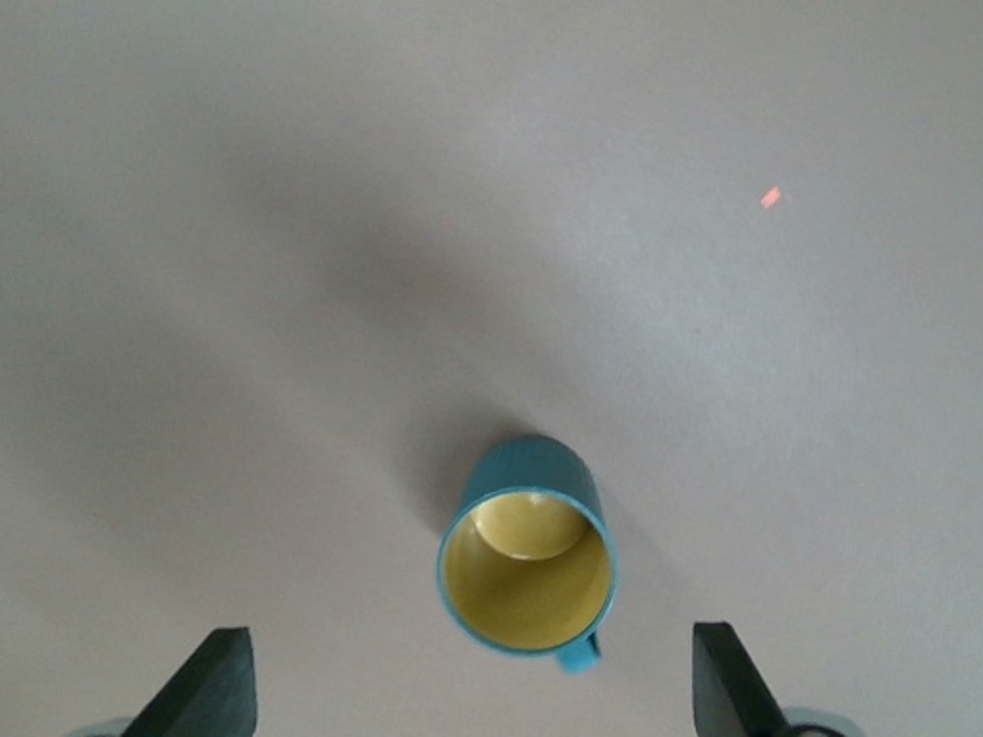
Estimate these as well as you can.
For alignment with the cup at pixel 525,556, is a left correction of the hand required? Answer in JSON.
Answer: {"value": false}
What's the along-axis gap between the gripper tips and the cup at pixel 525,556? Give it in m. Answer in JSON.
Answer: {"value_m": 0.244}
